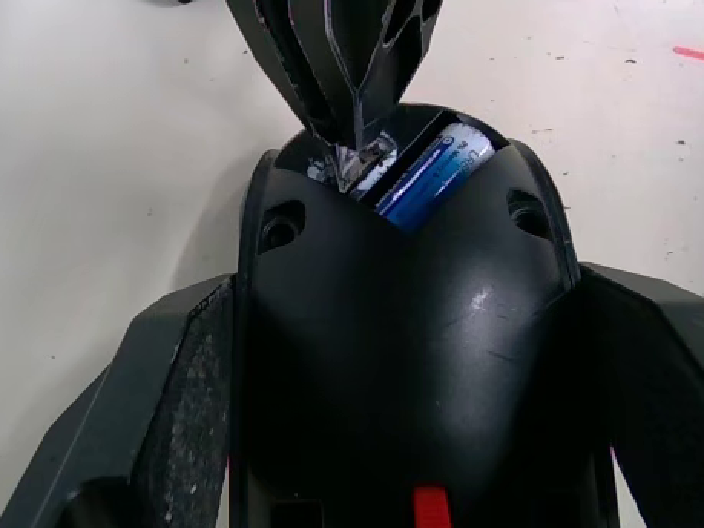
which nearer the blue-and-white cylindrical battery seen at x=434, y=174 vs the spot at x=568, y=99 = The blue-and-white cylindrical battery seen at x=434, y=174
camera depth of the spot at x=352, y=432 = 8.2 cm
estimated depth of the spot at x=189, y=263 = 13.1 cm
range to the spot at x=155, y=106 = 15.0 cm
